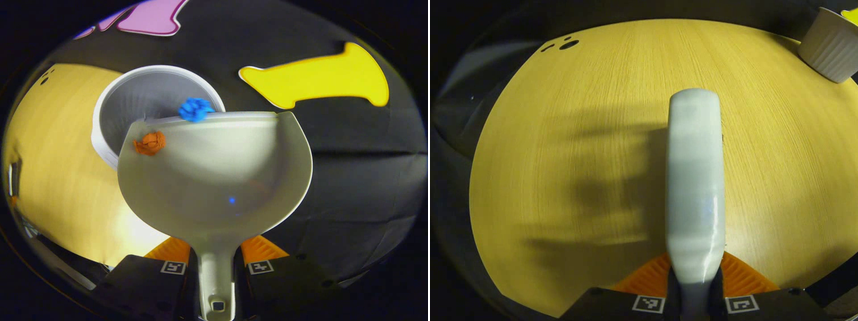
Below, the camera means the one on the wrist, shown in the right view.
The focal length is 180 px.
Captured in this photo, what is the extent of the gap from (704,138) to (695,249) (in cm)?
7.4

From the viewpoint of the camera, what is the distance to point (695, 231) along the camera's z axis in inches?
3.31

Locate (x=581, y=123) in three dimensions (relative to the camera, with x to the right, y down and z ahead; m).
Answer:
(-0.084, -0.054, 0.223)

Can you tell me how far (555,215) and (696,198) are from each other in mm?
172

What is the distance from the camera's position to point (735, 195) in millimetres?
171

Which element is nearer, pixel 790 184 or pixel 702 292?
pixel 702 292

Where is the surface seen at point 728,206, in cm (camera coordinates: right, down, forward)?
(8.7, 5.5, 16.8)

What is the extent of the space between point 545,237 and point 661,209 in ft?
0.499

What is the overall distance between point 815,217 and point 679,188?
0.696 ft

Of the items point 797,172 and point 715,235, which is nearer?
point 715,235

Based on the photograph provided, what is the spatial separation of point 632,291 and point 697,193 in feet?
0.242

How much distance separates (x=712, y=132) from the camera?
10.6 cm

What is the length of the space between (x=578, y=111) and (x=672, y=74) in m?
0.143

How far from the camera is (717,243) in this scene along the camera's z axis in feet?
0.264

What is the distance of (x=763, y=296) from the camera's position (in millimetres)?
47

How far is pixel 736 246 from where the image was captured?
0.153 metres

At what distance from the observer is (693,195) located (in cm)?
9.3

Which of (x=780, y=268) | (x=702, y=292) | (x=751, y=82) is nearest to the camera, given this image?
(x=702, y=292)

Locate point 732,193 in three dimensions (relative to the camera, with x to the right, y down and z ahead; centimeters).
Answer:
(9.2, 4.0, 17.2)

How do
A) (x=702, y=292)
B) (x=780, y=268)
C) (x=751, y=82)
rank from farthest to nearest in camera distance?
1. (x=751, y=82)
2. (x=780, y=268)
3. (x=702, y=292)

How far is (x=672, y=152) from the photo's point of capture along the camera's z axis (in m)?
0.106

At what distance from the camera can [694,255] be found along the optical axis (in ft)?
0.263
